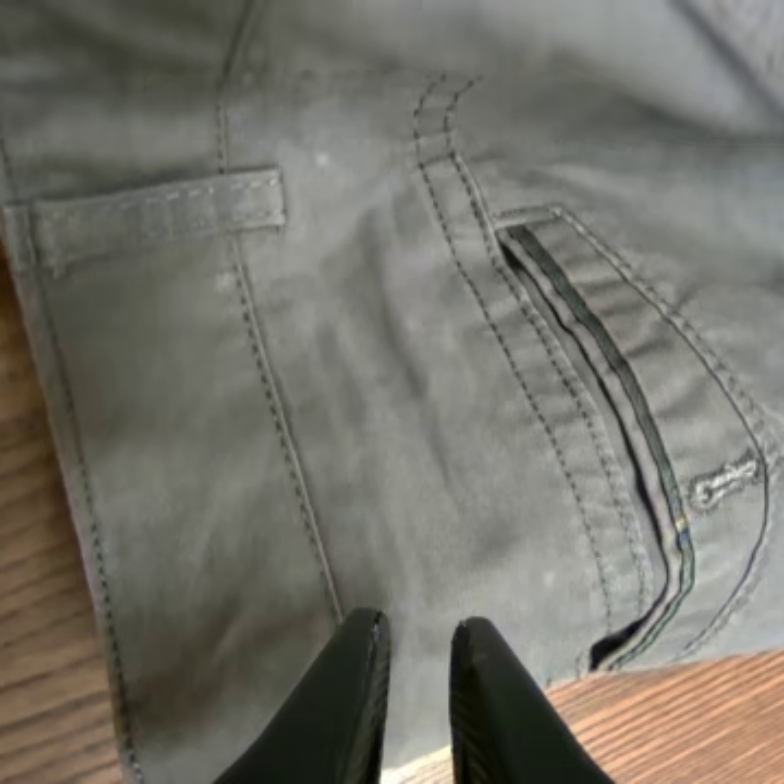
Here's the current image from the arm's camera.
Q: Find the left/right offset of the grey cloth near (569, 312) relative to the tips of the gripper.
A: 0.036 m right
Q: Compute the distance along the gripper's forward axis from the finger tips to the grey cloth near (569, 312).
A: 0.096 m
